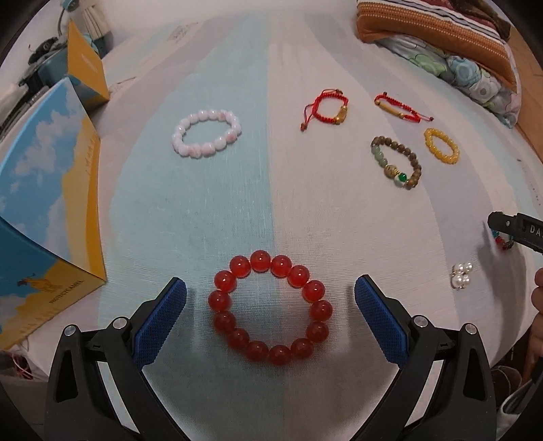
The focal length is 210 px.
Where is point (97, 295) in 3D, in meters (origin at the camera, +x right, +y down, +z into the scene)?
(-0.138, 0.058, 0.117)

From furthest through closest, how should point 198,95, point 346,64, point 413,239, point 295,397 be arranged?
point 346,64
point 198,95
point 413,239
point 295,397

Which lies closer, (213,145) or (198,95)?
(213,145)

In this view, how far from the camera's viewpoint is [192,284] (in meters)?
0.126

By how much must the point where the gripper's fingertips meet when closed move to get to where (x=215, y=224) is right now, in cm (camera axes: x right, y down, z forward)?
(-3.8, -3.4, 1.3)

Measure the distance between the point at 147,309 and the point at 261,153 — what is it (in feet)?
0.477

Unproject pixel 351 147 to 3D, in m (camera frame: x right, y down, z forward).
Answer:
(0.077, -0.072, 0.177)

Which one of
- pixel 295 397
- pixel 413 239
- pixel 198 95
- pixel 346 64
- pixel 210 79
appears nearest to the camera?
pixel 295 397

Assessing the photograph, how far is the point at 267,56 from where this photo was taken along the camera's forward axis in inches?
12.79

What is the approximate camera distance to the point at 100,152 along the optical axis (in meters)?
0.192

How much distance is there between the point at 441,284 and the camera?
0.120 metres

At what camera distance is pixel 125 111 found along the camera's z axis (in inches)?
9.34

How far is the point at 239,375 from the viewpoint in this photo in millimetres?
101

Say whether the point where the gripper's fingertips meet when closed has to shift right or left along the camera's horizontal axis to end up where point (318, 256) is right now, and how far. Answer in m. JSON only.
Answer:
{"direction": "right", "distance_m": 0.032}

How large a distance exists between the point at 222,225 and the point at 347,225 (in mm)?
89

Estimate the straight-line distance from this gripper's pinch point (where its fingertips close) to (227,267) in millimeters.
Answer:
28

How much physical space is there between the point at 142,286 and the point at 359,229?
6.36 inches

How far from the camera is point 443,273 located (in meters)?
0.123

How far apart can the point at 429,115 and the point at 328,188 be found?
27.5 cm

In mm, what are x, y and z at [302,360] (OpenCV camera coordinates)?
(20, 82, 105)

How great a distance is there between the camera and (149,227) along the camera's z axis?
5.65 inches

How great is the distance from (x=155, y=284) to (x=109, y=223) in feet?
0.257

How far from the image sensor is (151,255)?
0.134 m

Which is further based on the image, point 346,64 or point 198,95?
point 346,64

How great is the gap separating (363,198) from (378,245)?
39 mm

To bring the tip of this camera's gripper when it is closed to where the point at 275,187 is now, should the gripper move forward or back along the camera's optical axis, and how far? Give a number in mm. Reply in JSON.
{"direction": "forward", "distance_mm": 26}
